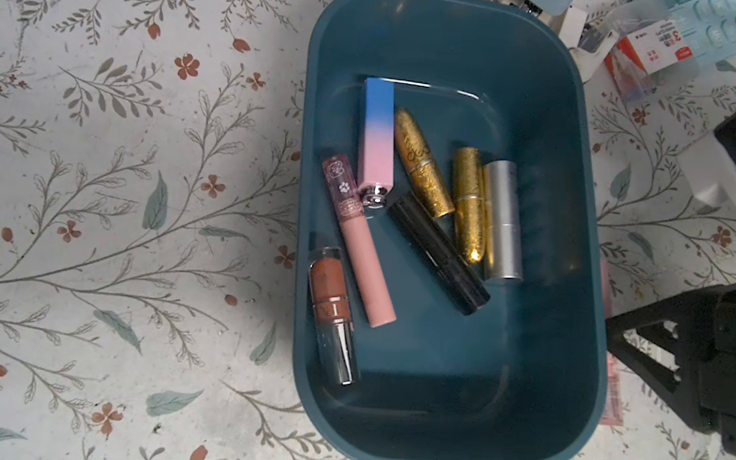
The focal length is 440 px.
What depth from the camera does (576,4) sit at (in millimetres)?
398

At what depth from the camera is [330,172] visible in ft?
0.92

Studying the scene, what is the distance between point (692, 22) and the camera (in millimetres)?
403

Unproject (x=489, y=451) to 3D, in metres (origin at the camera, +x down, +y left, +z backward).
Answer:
(0.108, -0.061, -0.229)

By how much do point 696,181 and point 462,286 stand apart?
0.12m

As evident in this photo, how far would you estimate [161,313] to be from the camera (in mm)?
244

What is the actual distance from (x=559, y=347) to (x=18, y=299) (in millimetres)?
310

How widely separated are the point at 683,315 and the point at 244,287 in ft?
0.76

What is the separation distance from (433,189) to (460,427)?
0.452ft

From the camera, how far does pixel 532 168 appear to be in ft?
1.01

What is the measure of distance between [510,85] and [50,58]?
29.6 cm

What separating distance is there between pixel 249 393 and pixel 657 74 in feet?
1.19

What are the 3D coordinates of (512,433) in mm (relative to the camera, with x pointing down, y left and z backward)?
(110, -81, -256)

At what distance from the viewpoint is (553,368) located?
268mm

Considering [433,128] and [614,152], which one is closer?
[433,128]

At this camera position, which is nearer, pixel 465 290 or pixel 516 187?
pixel 465 290

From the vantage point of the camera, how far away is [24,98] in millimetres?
253

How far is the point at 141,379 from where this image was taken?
0.758ft

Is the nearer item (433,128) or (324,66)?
(324,66)

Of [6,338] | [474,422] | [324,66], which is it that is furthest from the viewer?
[324,66]

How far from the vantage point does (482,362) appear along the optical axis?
29.1cm

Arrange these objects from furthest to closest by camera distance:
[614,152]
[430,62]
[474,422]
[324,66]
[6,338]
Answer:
[614,152]
[430,62]
[324,66]
[474,422]
[6,338]

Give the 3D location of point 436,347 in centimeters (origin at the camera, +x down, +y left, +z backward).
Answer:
(7.1, -4.2, -28.5)
